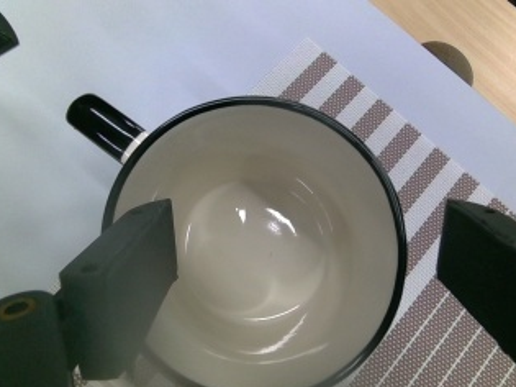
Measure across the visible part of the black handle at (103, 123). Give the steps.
Actual size: about 1.3 cm
Opposite edges: (91, 140), (115, 109)
Apparent size = sqrt((115 - 91)^2 + (140 - 109)^2) = 39 px
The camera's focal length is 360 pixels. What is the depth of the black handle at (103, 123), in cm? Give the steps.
Distance from the camera = focal length * actual size / apparent size = 360 * 1.3 / 39 = 12.0 cm
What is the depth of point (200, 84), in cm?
21.2
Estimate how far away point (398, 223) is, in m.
0.104
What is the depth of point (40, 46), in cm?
21.0
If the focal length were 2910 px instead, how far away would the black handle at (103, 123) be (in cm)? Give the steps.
Distance from the camera = focal length * actual size / apparent size = 2910 * 1.3 / 39 = 97.0 cm
